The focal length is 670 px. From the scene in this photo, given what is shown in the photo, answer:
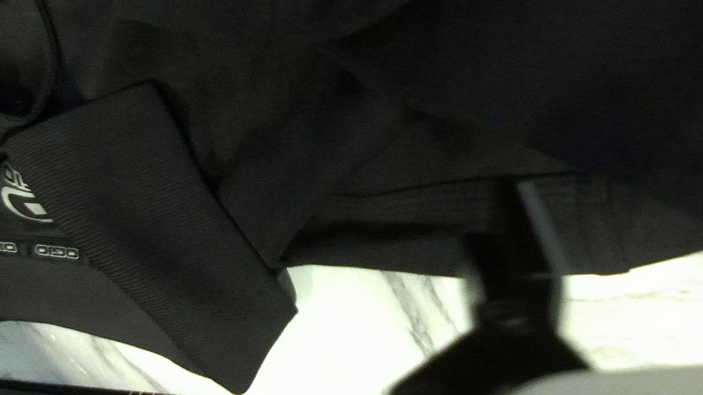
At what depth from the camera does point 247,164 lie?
0.213 meters

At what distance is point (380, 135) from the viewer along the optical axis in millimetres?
182

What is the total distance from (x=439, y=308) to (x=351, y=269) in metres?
0.033

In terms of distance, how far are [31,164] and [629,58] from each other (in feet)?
0.621

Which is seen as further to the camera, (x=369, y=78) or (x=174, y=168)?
(x=174, y=168)

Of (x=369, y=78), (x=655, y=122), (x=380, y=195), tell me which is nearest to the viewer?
(x=655, y=122)

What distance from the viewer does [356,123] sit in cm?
18.5

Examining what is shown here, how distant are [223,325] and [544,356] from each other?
0.580ft

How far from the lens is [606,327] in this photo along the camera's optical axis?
0.199 meters

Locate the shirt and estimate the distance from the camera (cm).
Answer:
[599, 171], 15.5 cm

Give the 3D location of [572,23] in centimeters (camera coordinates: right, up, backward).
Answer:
(4.7, 3.7, -14.2)

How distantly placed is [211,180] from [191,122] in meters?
0.021

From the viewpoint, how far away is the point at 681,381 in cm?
7.3

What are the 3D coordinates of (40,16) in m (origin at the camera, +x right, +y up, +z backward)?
(-0.097, 0.056, -0.216)

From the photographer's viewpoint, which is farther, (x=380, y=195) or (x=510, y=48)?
(x=380, y=195)

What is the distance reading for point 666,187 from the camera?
150mm

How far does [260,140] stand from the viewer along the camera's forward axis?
0.207 meters

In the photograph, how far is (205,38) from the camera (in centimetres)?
18.9
